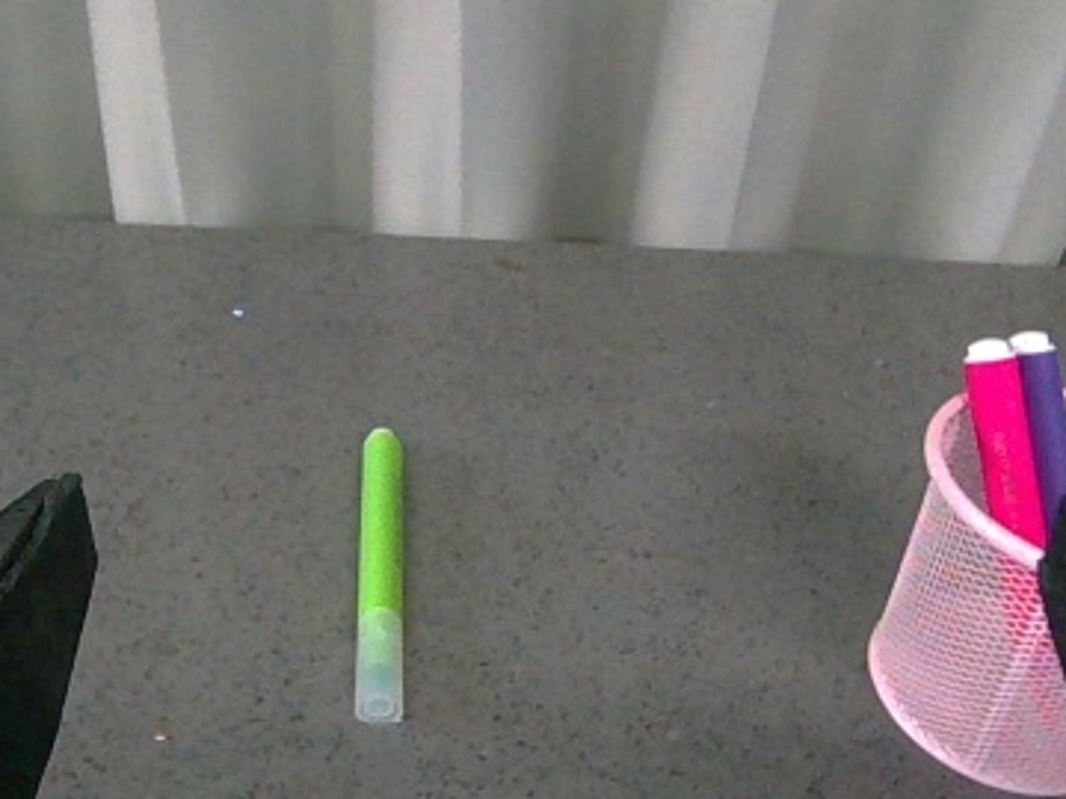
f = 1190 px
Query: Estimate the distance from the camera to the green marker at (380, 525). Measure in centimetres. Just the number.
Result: 44.5
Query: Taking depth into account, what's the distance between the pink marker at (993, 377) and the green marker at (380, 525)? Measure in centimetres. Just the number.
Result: 22.0
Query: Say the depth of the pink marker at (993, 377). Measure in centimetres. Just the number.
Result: 35.0
